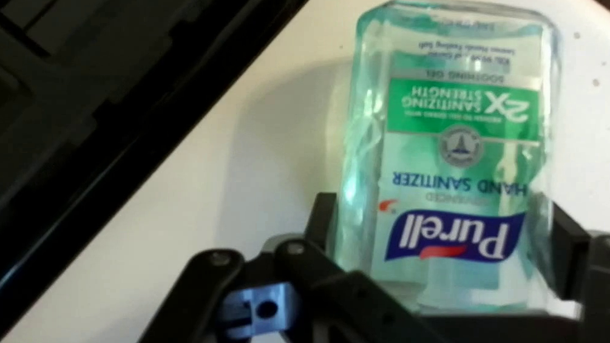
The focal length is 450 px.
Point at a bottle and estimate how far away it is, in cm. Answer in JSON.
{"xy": [443, 207], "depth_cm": 13.8}
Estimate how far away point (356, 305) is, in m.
0.090
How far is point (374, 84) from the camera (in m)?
0.145
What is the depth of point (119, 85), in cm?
14.7
